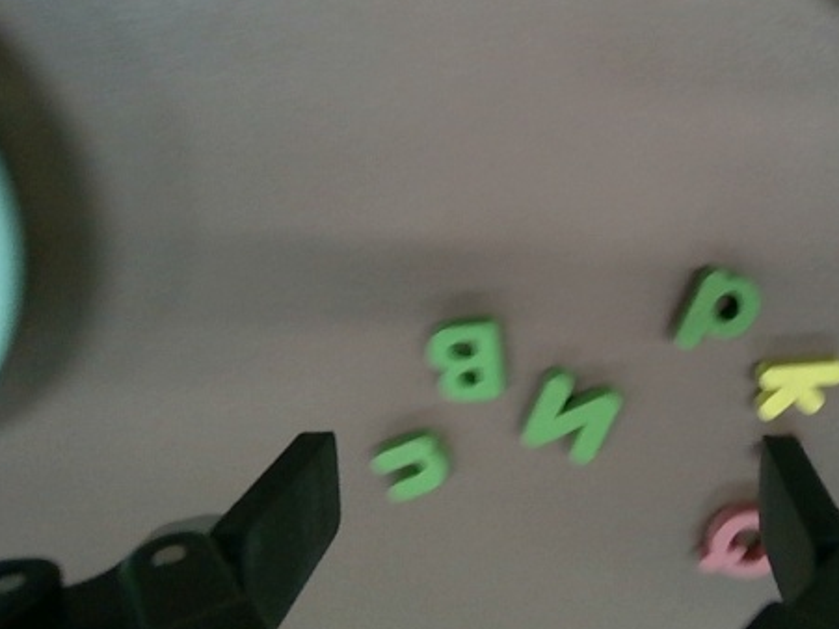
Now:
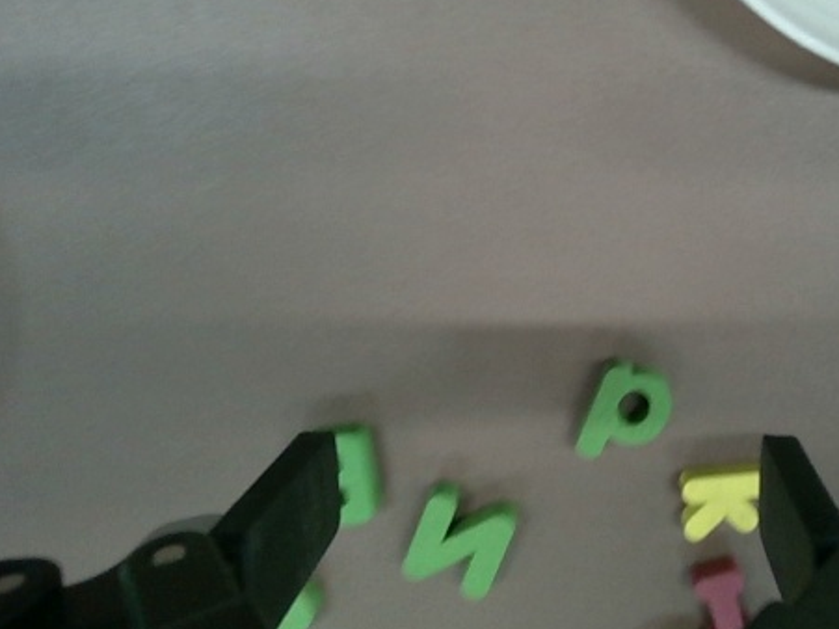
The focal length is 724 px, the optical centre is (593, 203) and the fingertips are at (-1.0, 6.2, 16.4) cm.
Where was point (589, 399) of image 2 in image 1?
[688, 300]
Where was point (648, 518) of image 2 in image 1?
[731, 399]
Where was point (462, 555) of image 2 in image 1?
[572, 428]
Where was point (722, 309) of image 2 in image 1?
[804, 226]
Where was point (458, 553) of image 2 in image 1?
[569, 426]
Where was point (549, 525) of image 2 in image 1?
[648, 404]
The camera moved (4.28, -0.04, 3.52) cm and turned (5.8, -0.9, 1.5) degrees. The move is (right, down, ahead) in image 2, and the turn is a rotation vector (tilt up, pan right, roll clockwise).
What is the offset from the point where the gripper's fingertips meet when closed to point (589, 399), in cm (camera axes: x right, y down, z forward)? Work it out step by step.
In image 1: (688, 300)
Lens distortion: small
With the camera's turn undone = (688, 300) rotated by (-5.8, 0.9, -1.5) degrees = (705, 373)
Disparity in x = 705 − 589 = 116 px
Pixels from centre = 705 − 593 = 112 px
Depth = (focal length × move right − pixels from centre × move ahead) / disparity = (724 × 4.28 − 112 × 3.52) / 116 = (3098.72 − 394.24) / 116 = 2704.48 / 116 = 23.3 cm
Right of the camera = (x − centre x) × depth / focal length = (589 − 593) × 23.3 / 724 = -0.1 cm
Down from the camera = (y − centre y) × depth / focal length = (399 − 203) × 23.3 / 724 = 6.3 cm
Offset = (right, down, depth) − fingertips = (-0.1, 6.3, 23.3) − (-1.0, 6.2, 16.4) = (0.9, 0.1, 6.9) cm
Between the fingers? no
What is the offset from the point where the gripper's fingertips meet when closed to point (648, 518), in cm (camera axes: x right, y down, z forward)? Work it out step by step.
In image 1: (731, 399)
Lens distortion: small
With the camera's turn undone = (731, 399) rotated by (-5.8, 0.9, -1.5) degrees = (754, 477)
Disparity in x = 754 − 648 = 106 px
Pixels from centre = 754 − 593 = 161 px
Depth = (focal length × move right − pixels from centre × move ahead) / disparity = (724 × 4.28 − 161 × 3.52) / 106 = (3098.72 − 566.72) / 106 = 2532 / 106 = 23.9 cm
Right of the camera = (x − centre x) × depth / focal length = (648 − 593) × 23.9 / 724 = 1.8 cm
Down from the camera = (y − centre y) × depth / focal length = (518 − 203) × 23.9 / 724 = 10.4 cm
Offset = (right, down, depth) − fingertips = (1.8, 10.4, 23.9) − (-1.0, 6.2, 16.4) = (2.8, 4.2, 7.5) cm
Between the fingers? no
